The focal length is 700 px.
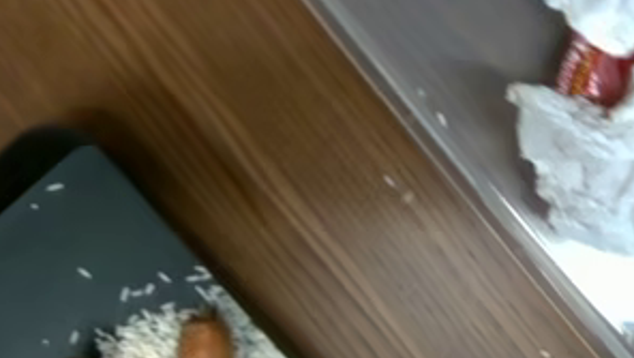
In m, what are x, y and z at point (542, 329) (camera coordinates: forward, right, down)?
(0.344, 0.116, 0.077)

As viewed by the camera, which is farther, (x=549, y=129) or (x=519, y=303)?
(x=519, y=303)

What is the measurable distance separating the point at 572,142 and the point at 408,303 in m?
0.118

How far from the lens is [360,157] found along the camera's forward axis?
0.346m

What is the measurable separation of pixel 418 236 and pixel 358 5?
0.117 meters

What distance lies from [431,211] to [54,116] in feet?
0.624

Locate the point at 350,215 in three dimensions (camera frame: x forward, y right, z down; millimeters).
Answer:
(349, 18, 18)

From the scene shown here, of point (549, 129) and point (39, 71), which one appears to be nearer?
point (549, 129)

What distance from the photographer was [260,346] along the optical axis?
35.4 centimetres

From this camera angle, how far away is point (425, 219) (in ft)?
1.134

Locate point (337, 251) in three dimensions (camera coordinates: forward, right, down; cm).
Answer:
(35.0, 1.1, 3.7)

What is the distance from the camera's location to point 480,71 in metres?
0.336

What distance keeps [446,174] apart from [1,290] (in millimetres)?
228

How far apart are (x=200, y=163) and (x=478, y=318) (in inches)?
6.28

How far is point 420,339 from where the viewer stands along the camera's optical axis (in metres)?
0.350

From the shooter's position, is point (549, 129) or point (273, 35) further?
point (273, 35)

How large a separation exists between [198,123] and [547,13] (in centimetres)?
17.8

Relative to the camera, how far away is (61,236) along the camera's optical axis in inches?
14.10

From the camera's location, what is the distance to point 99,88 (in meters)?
0.355

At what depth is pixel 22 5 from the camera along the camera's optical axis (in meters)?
0.356

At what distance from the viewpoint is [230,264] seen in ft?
1.165
